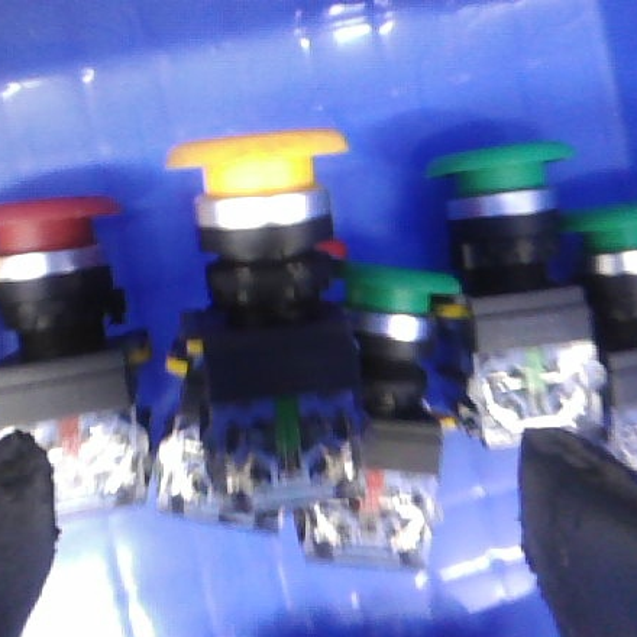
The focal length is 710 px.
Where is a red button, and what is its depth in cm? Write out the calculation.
Location: (52, 223)
Edge pixels: (38, 201), (42, 251)
Apparent span = √((42 − 38)² + (251 − 201)²) = 50 px
Actual span ≈ 1.3 cm
Depth = focal length × actual span ÷ apparent span = 710 × 1.3 ÷ 50 = 18.5 cm
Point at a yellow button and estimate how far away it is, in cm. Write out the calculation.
Location: (264, 162)
Edge pixels: (254, 135), (261, 194)
Apparent span = √((261 − 254)² + (194 − 135)²) = 59 px
Actual span ≈ 1.2 cm
Depth = focal length × actual span ÷ apparent span = 710 × 1.2 ÷ 59 = 14.4 cm
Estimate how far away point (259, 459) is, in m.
0.154
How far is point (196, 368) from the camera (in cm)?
17.2
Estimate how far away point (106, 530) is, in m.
0.204
